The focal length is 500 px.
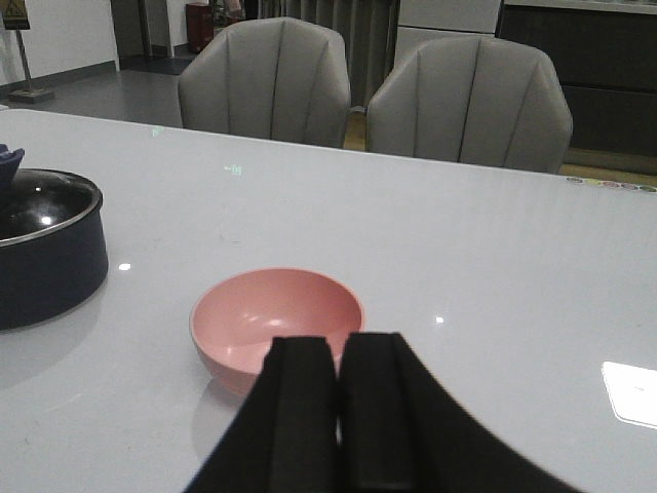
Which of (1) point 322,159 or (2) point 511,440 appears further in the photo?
(1) point 322,159

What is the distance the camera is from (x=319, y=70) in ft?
4.37

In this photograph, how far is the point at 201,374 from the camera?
1.345 ft

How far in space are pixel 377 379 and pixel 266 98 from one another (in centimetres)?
141.2

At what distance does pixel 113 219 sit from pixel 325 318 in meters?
0.36

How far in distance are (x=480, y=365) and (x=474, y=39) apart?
1.07 m

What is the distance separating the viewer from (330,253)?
594 mm

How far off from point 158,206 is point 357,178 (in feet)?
1.01

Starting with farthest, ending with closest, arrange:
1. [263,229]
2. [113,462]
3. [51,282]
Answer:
[263,229] → [51,282] → [113,462]

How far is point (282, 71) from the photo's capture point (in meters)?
1.40

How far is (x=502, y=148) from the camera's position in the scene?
1.25 m

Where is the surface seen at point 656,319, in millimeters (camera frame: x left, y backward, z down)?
(-329, -507, 85)

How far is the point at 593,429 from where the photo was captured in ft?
1.25

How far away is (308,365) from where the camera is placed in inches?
3.82

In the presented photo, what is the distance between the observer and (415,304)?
1.678ft

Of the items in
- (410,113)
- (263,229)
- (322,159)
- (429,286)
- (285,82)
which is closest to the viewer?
(429,286)

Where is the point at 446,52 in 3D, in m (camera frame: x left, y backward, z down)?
(-0.300, -1.272, -0.454)

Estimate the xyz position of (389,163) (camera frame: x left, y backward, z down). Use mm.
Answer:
(-111, -881, -123)

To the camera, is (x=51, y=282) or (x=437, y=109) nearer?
(x=51, y=282)

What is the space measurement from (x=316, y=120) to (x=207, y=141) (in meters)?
0.47

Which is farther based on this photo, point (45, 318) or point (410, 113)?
point (410, 113)

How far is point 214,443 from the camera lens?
352 mm

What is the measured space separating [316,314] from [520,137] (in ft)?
3.14
